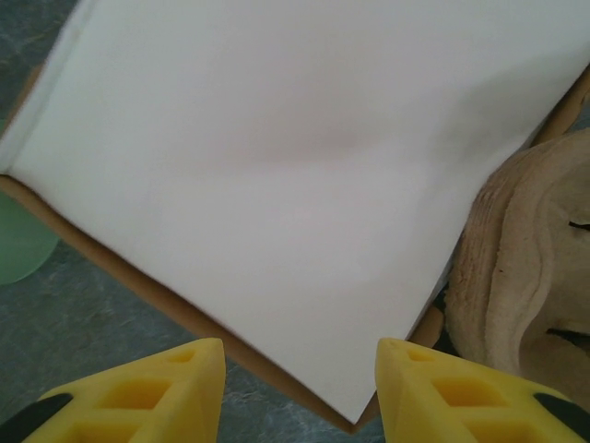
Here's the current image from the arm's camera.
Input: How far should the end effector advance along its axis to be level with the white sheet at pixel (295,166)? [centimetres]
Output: 8.1cm
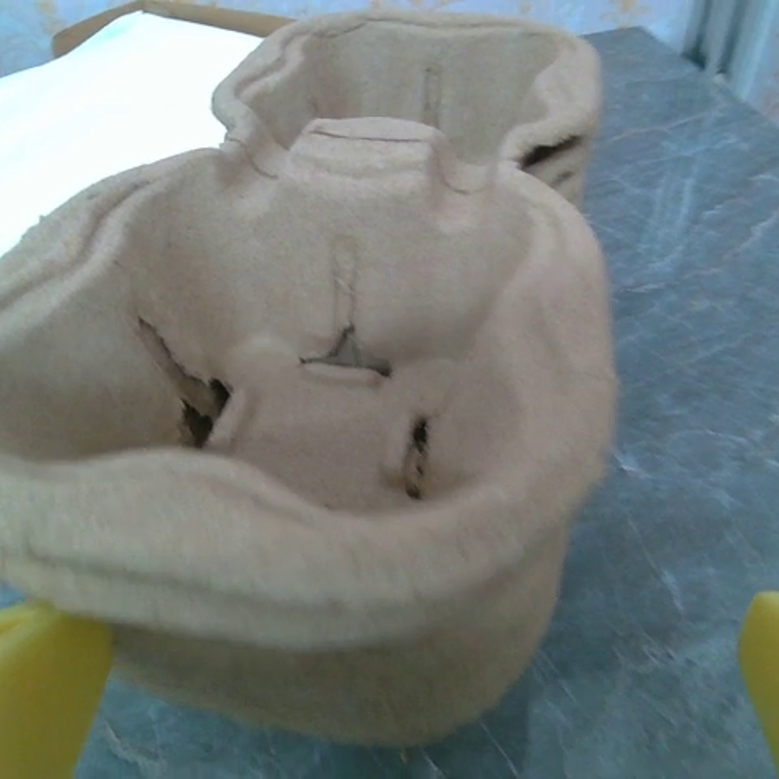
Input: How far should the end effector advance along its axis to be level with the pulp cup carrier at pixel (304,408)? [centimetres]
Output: 5.8cm
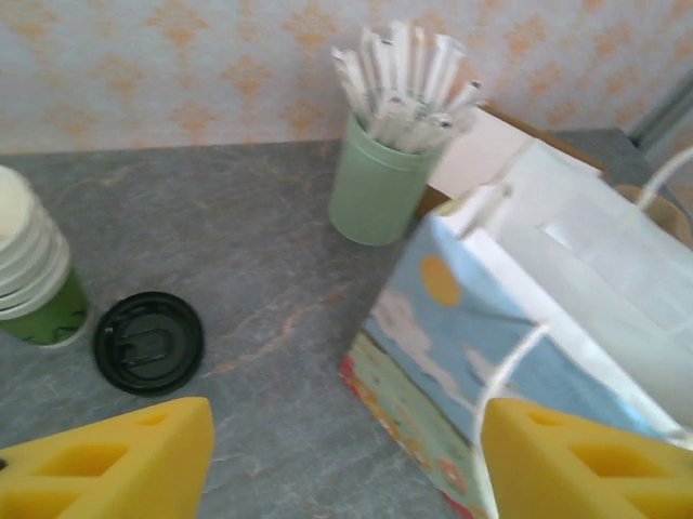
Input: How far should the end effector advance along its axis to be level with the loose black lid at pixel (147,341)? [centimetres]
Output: 23.9cm
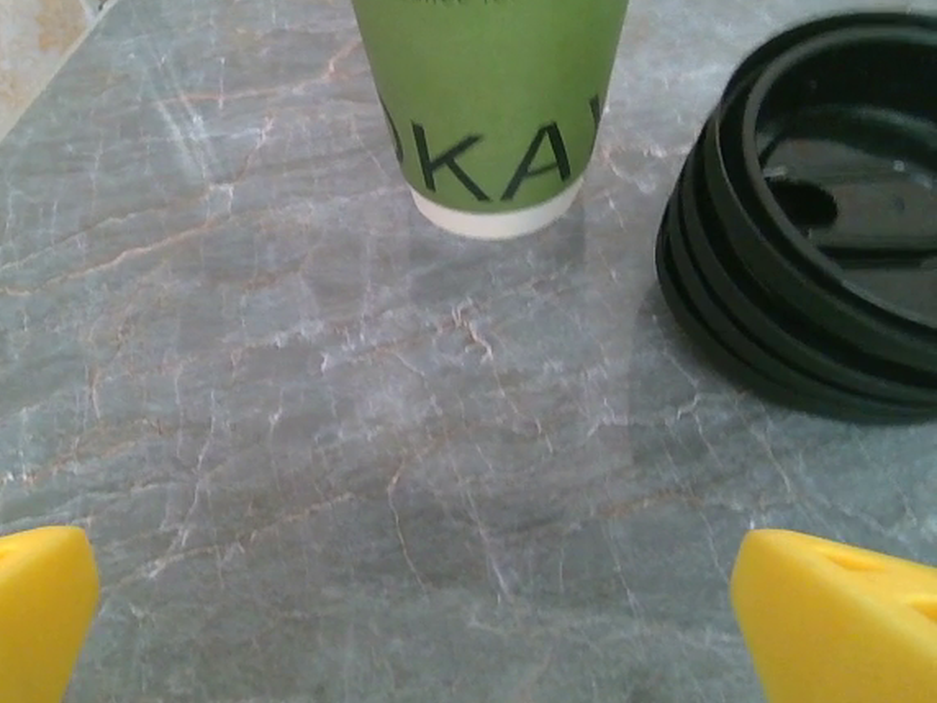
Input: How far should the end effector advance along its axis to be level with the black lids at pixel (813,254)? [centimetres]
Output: 4.8cm
